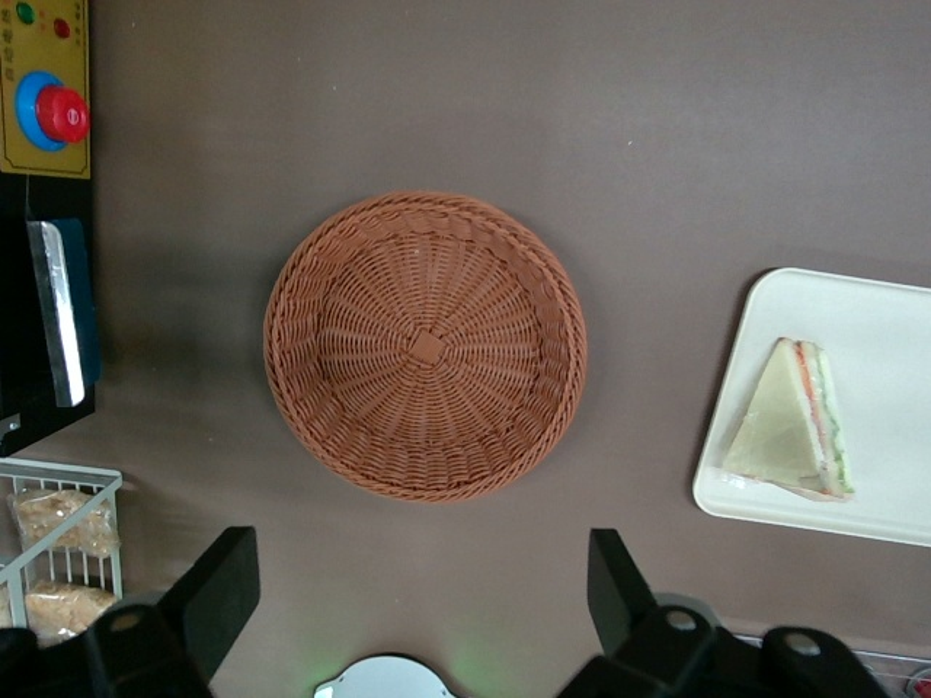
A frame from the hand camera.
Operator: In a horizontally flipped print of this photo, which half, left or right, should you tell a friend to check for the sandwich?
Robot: left
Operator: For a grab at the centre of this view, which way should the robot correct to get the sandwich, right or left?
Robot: right
